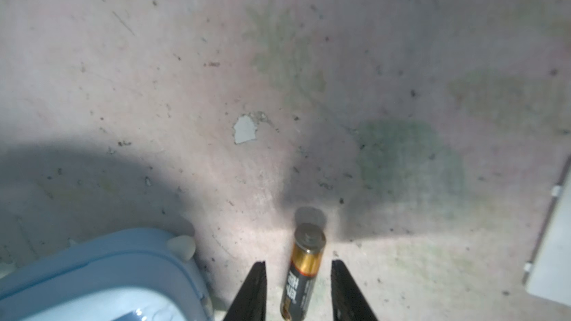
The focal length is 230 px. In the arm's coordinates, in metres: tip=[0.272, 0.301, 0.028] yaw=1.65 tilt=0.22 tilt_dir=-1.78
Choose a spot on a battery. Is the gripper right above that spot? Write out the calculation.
Battery: at (303, 281)
Going straight down, the gripper lands at: (296, 265)
Gap right in the picture ≈ 0.002 m
Gap up in the picture ≈ -0.008 m
Picture right, in the arm's axes = (cos(yaw), sin(yaw)) = (cos(1.65), sin(1.65)) = (-0.079, 0.997)
Picture up, in the arm's axes = (-sin(yaw), cos(yaw)) = (-0.997, -0.079)
Move = gap right * picture right + gap up * picture up = 0.002 * (-0.079, 0.997) + (-0.008) * (-0.997, -0.079) = (0.008, 0.003) m
Target = tip + move = (0.272, 0.301) + (0.008, 0.003) = (0.280, 0.304) m
Distance to move = sqrt(0.008^2 + 0.003^2) = 0.009 m
Lined up (within 0.02 m)? 0.009 < 0.02, so yes
